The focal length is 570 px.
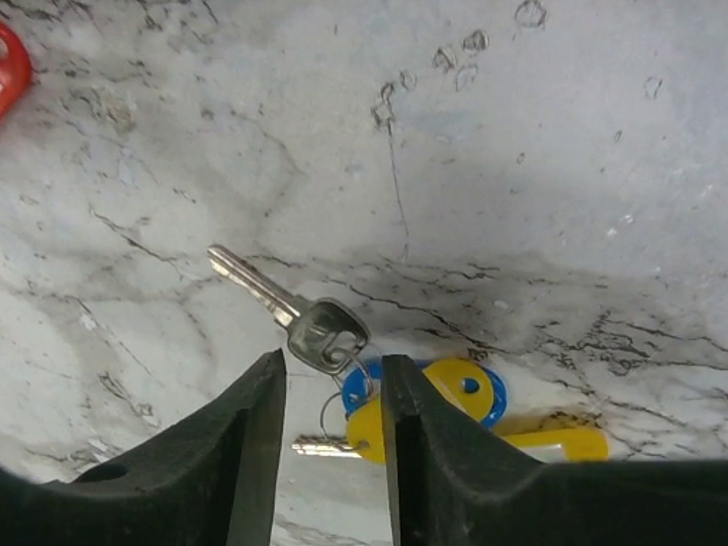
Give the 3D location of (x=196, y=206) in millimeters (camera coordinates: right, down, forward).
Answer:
(-47, -19, 158)

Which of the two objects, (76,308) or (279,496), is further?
(279,496)

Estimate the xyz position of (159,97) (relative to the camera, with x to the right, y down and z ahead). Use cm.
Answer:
(-5.2, -4.5, 14.4)

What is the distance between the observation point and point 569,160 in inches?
4.95

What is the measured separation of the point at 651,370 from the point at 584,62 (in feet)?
0.265

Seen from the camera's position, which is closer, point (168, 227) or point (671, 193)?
point (671, 193)

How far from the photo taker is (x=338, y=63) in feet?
0.421

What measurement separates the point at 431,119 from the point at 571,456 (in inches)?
3.97

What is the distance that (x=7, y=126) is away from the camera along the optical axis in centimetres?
16.1

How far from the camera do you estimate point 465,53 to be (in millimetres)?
121

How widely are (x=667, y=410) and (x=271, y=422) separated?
0.350 ft

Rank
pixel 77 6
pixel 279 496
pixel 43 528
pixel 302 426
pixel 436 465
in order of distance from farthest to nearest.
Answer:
1. pixel 279 496
2. pixel 302 426
3. pixel 77 6
4. pixel 436 465
5. pixel 43 528

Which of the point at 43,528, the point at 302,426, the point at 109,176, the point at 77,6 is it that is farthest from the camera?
the point at 302,426

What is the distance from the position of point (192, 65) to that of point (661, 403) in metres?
0.149

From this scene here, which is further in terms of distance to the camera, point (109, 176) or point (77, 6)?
point (109, 176)

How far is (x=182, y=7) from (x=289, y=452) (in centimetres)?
14.5

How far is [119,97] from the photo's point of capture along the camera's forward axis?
14.7 centimetres

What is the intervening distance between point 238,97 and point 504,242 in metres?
0.074

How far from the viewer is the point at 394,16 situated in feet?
0.395

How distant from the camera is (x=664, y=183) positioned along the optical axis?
4.83 inches

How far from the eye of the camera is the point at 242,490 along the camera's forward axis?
0.088m

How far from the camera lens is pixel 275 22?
0.128 meters

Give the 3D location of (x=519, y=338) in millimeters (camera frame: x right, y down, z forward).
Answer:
(42, 18, 151)
